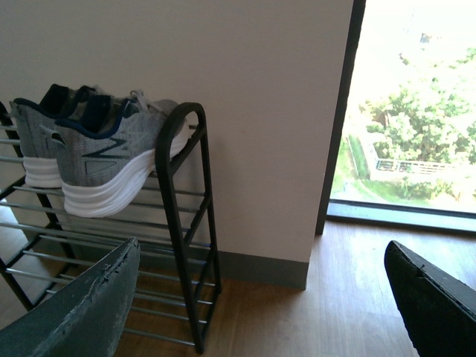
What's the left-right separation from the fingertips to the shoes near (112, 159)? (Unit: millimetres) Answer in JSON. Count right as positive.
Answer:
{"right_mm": -164}
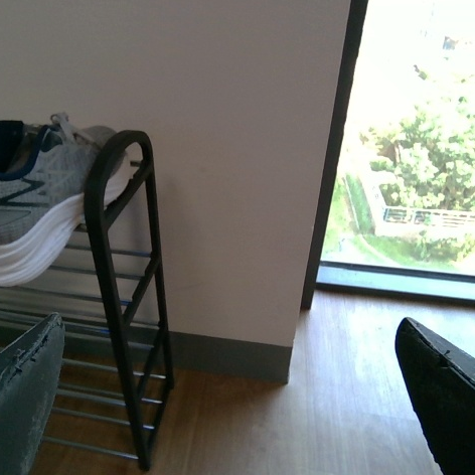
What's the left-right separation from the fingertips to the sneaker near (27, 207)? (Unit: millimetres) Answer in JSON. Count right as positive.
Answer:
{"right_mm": -167}
